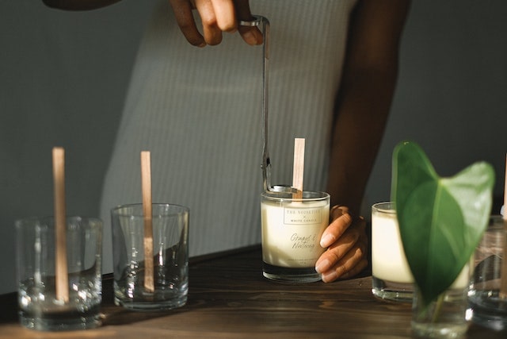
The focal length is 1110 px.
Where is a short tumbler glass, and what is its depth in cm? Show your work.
Pixel: (45, 270)
Edge pixels: (52, 217), (60, 329)
Apparent size = sqrt((60 - 52)^2 + (329 - 217)^2) = 112 px
True size: about 9.3 cm
Distance from the camera = focal length * true size / apparent size = 1110 * 9.3 / 112 = 92.2 cm
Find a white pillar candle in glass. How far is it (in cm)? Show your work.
Pixel: (389, 256)
Edge pixels: (380, 202), (395, 300)
Apparent size = sqrt((395 - 380)^2 + (300 - 202)^2) = 99 px
True size: about 9.1 cm
Distance from the camera = focal length * true size / apparent size = 1110 * 9.1 / 99 = 102.0 cm
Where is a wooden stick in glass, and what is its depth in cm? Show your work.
Pixel: (59, 225)
Edge pixels: (58, 147), (62, 301)
Apparent size = sqrt((62 - 58)^2 + (301 - 147)^2) = 154 px
True size: about 12.6 cm
Distance from the camera = focal length * true size / apparent size = 1110 * 12.6 / 154 = 90.8 cm
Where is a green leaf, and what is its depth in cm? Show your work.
Pixel: (439, 216)
Edge pixels: (417, 144), (444, 290)
Apparent size = sqrt((444 - 417)^2 + (290 - 144)^2) = 148 px
True size: about 11.8 cm
Distance from the camera = focal length * true size / apparent size = 1110 * 11.8 / 148 = 88.5 cm
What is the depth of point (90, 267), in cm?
93.2
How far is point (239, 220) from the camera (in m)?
1.514
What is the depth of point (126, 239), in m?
0.969
